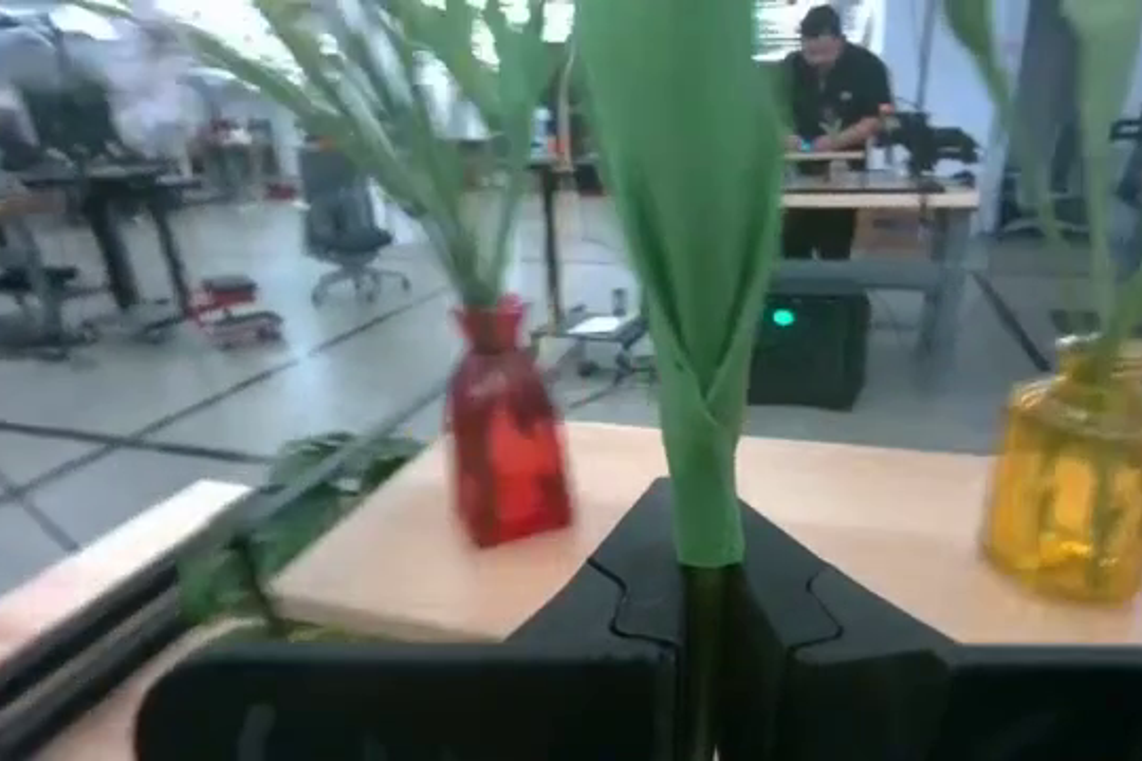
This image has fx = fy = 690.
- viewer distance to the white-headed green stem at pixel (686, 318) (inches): 3.1
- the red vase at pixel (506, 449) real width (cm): 4.9
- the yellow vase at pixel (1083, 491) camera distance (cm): 25.2
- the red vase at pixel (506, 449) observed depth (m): 0.317
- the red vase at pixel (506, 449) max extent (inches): 4.2
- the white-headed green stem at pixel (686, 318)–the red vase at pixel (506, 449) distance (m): 0.249
